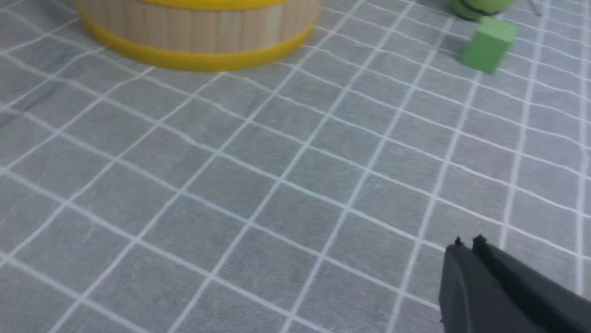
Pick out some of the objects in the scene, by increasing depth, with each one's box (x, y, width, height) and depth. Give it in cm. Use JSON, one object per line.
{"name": "wooden bowl with yellow rim", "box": [77, 0, 243, 71], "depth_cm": 31.9}
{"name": "green block", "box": [462, 17, 56, 57], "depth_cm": 37.8}

